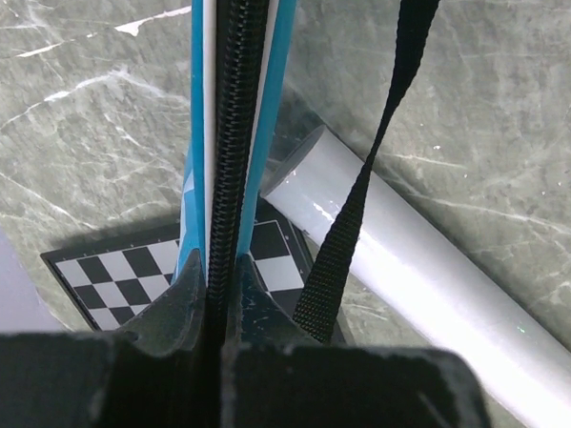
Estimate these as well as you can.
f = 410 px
Query: When you look at this photo, can you tell me which of the two, the point at (540, 416) or the point at (297, 192), is positioned farther away from the camera that took it? Tell me briefly.
Result: I'd go with the point at (540, 416).
Query: What distance separates the point at (441, 156) from the camera? Tell me briefly.
Result: It's about 30.1 centimetres away.
Query: Guess how far the point at (376, 234) is from the lens. Tell me briefly.
Result: It's 28.5 centimetres away.
Query: Tell me: the point at (45, 318) or the point at (167, 104), which is nearer the camera? Tell me briefly.
Result: The point at (167, 104), I think.
Query: What depth would a depth sensor at the camera report for the point at (510, 340)? Tell me briefly.
Result: Depth: 31.0 centimetres.
Query: The point at (510, 340) to the point at (441, 156), how far? Tell me briefly.
Result: approx 14.1 centimetres
